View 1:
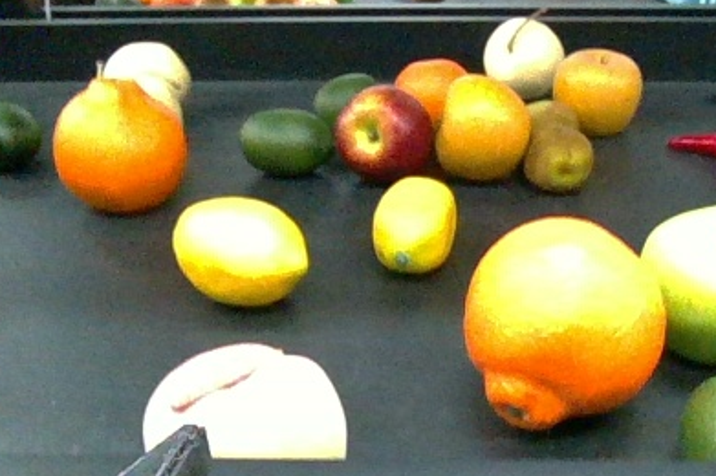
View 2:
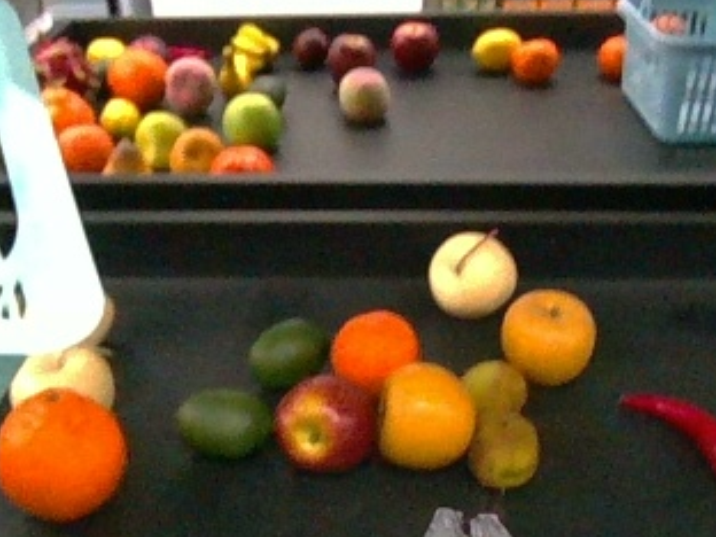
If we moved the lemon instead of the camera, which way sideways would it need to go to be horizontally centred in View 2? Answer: left
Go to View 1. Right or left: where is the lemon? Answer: left
